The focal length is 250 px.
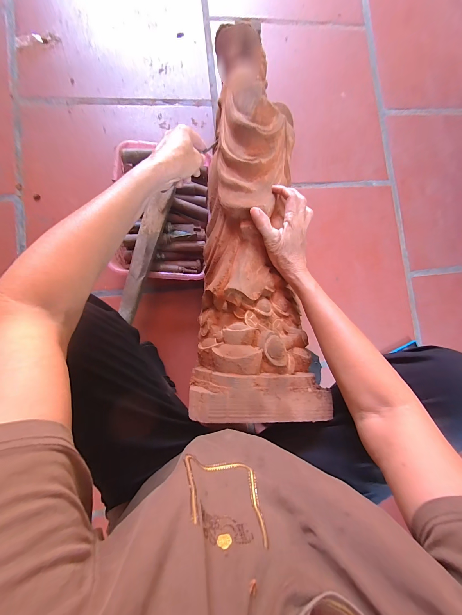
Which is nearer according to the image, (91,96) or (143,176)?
(143,176)

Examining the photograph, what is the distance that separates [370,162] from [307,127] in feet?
0.733

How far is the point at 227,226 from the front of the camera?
44.3 cm

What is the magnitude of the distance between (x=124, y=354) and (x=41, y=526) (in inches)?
8.74

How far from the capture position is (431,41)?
2.767ft

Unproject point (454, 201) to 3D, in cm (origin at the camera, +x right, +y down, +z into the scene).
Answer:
(69.9, -33.3, 77.3)

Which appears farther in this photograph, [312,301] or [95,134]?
[95,134]

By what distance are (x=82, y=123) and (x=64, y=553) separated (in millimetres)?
869

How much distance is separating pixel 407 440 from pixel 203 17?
1126 millimetres

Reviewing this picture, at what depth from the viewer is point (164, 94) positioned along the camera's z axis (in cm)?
68.7

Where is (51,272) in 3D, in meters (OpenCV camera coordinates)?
(-0.164, -0.032, 0.225)

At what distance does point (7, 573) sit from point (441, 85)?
138.7 centimetres

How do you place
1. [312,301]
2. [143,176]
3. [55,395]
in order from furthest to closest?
[312,301] > [143,176] > [55,395]

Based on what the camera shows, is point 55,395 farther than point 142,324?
No

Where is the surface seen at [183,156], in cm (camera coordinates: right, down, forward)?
(-6.2, -20.0, 32.7)

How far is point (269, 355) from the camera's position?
0.372 m

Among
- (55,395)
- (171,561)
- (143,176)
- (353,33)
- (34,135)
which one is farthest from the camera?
(353,33)

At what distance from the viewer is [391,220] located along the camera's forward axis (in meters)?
0.746

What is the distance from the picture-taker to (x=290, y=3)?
2.550 ft

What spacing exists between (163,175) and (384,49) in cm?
107.6

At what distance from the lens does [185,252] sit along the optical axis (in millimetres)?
594

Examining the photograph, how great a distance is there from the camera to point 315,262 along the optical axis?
2.303 ft

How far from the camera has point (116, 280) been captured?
0.627 m
